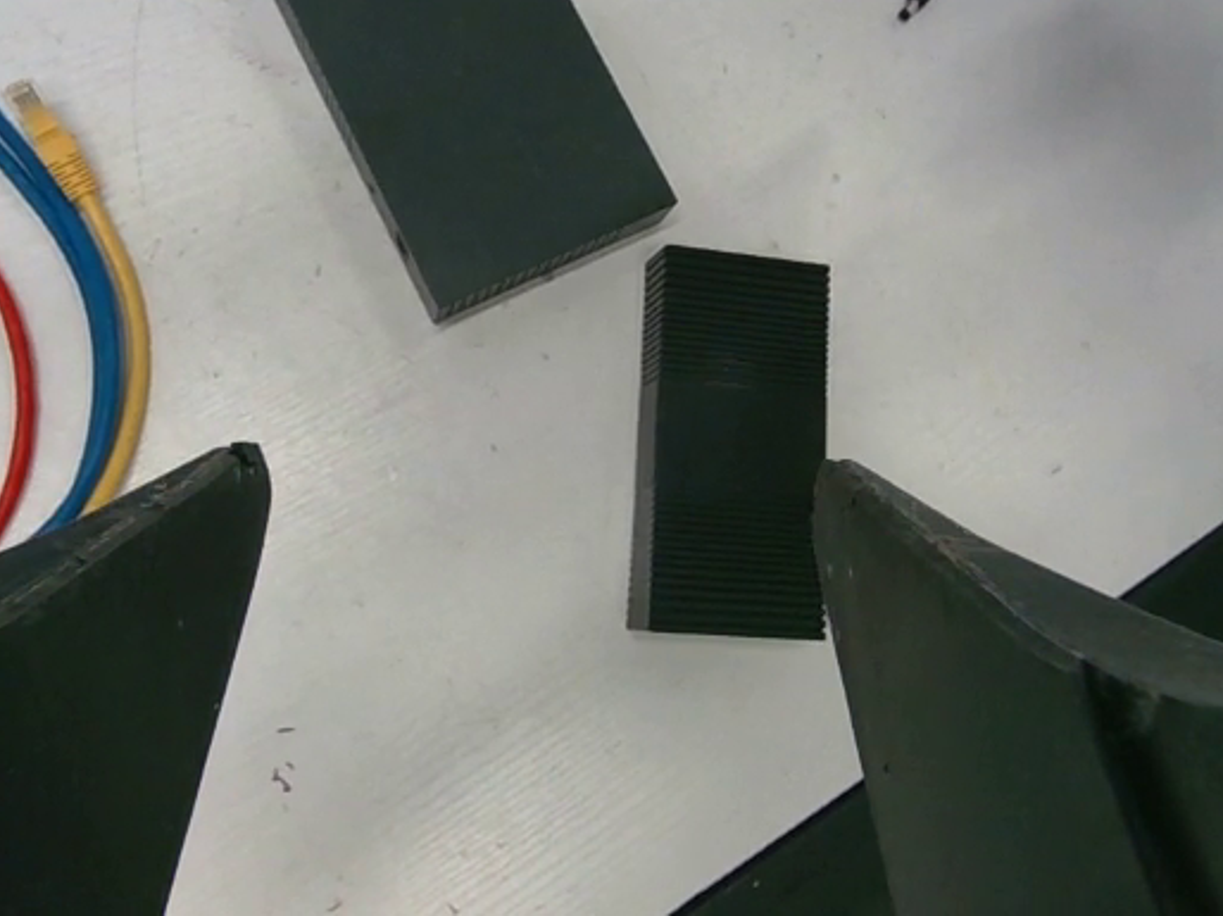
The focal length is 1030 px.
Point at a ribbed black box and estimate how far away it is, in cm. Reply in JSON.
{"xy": [734, 374], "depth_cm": 37.6}
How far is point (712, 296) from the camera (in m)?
0.381
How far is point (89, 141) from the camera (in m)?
0.373
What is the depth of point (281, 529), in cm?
36.0
